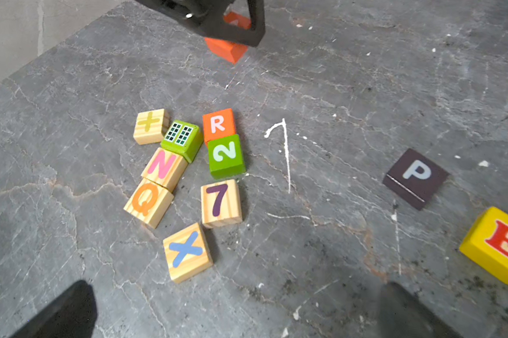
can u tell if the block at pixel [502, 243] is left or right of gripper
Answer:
right
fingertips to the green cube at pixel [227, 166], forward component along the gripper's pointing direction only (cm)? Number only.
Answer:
14.2
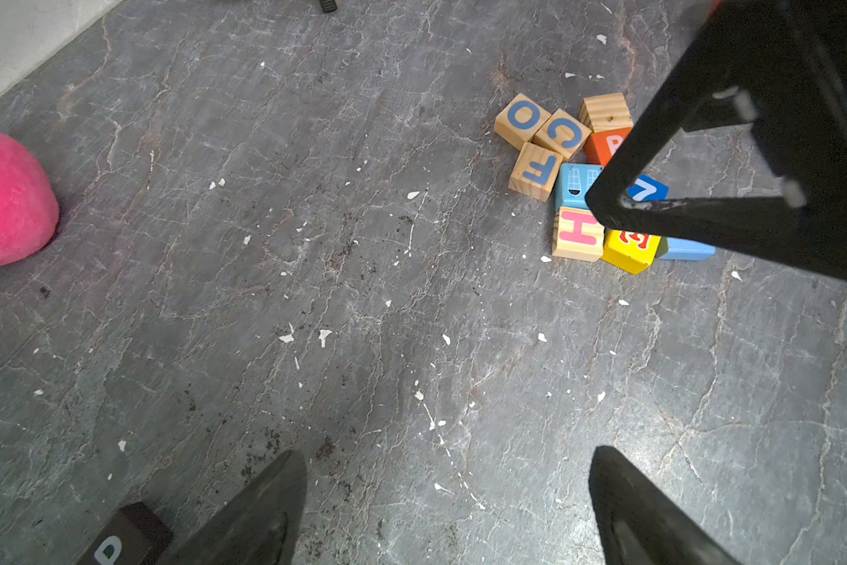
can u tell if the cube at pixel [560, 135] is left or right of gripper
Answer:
right
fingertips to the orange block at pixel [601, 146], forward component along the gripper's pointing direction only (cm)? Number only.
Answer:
19.7
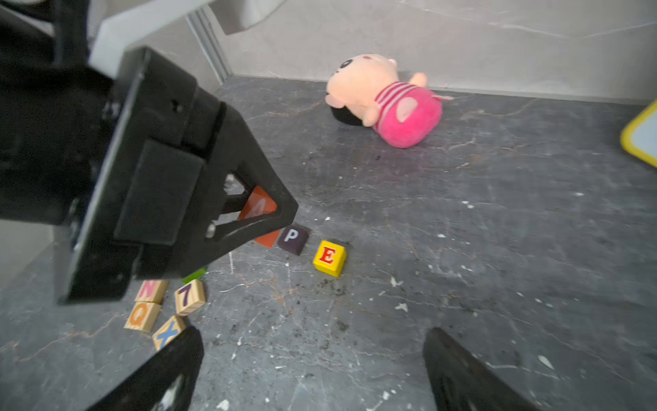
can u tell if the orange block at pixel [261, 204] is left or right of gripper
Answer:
left
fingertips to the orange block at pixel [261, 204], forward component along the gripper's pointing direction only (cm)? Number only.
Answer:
6.6
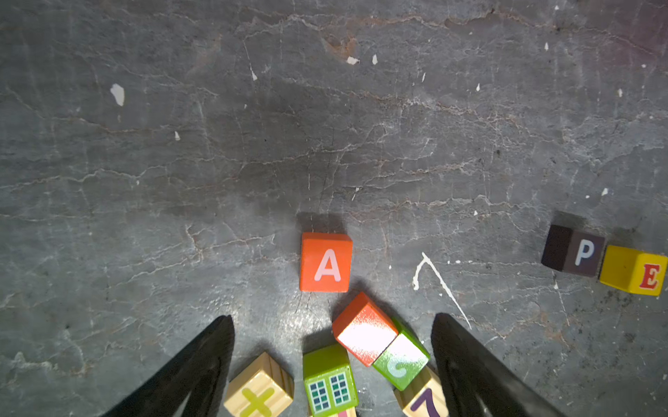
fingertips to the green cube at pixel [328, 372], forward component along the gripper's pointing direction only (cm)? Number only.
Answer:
1.7
